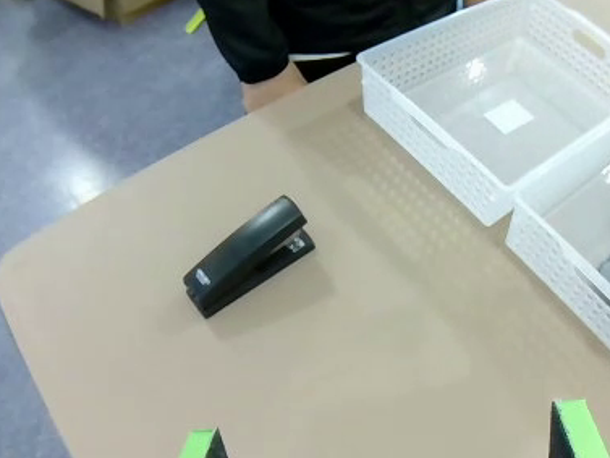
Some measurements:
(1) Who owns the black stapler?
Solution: I can't tell from the photo who owns the stapler.
(2) depth check: the point at (334, 107) beyond the point at (301, 230)?
Solution: yes
(3) Please tell me whether the point at (99, 68) or the white label at (512, 112) is farther from the camera.
Solution: the point at (99, 68)
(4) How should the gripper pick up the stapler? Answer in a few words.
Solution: Grip across its narrow body, gently.
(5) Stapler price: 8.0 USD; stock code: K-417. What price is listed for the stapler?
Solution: The stapler's listed price is 8.0 USD.
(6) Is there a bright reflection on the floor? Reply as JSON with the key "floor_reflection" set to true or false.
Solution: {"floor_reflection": true}
